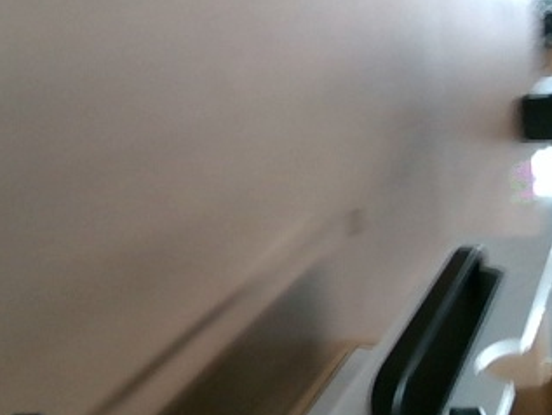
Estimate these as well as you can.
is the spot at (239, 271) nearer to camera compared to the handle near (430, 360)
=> No.
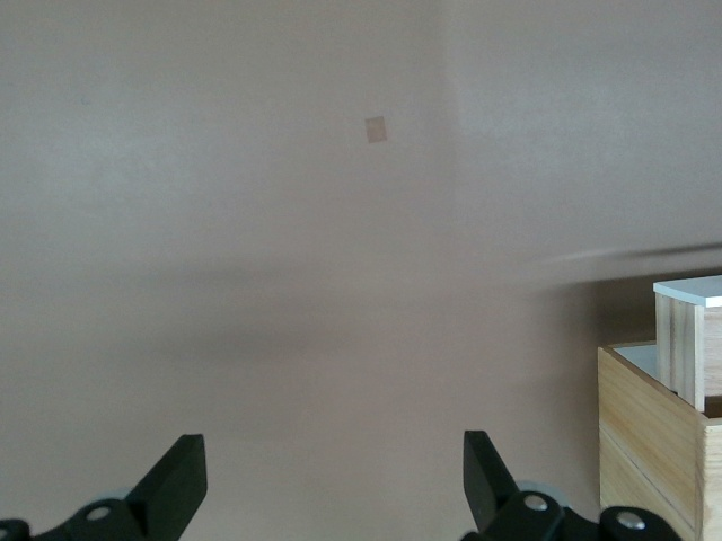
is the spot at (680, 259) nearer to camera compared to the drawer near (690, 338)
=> No.
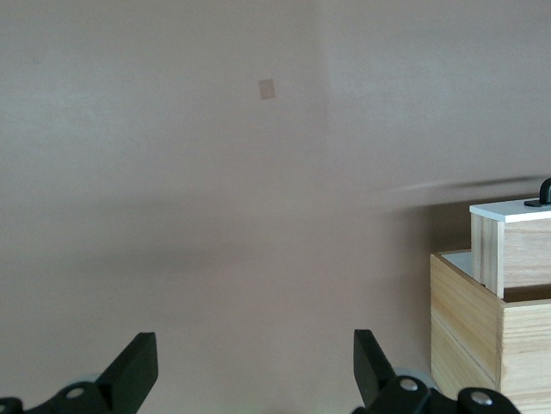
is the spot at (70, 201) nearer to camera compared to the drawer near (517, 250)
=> No.
